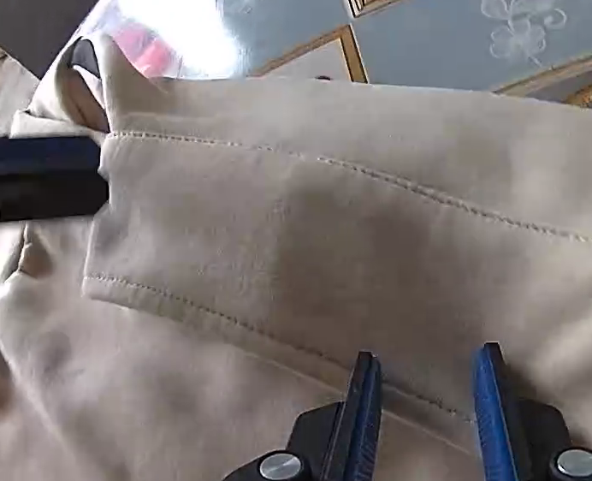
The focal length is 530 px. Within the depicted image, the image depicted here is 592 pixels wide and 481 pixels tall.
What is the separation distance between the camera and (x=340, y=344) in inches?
5.31

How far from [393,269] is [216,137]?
0.239 ft

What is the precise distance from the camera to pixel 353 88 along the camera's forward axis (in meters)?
0.163

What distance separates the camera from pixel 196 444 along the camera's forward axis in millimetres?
152

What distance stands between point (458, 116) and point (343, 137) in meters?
0.033

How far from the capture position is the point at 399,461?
12.4 centimetres

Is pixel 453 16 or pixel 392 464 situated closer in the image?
pixel 392 464

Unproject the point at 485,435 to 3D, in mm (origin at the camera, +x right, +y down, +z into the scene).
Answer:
(35, 38, 91)

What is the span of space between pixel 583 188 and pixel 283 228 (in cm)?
7.8

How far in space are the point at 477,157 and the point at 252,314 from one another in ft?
0.242

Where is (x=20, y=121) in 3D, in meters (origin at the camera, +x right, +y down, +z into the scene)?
(-0.195, -0.079, 0.322)

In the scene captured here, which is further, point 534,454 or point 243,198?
point 243,198

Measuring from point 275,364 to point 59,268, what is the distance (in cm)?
12.6

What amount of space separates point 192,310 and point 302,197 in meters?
0.047

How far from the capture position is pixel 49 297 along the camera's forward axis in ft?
0.719

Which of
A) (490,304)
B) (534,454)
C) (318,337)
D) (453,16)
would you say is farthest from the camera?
(453,16)

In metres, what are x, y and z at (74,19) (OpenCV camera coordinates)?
(-0.648, -0.592, 1.285)

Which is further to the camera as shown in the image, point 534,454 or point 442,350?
point 442,350

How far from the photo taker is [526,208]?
0.117 m

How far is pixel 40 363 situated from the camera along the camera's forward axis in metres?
0.196

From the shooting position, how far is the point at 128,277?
16.7 centimetres

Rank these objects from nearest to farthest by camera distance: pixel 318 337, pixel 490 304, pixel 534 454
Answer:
pixel 534 454 → pixel 490 304 → pixel 318 337

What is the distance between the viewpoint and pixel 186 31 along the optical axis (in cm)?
29.1
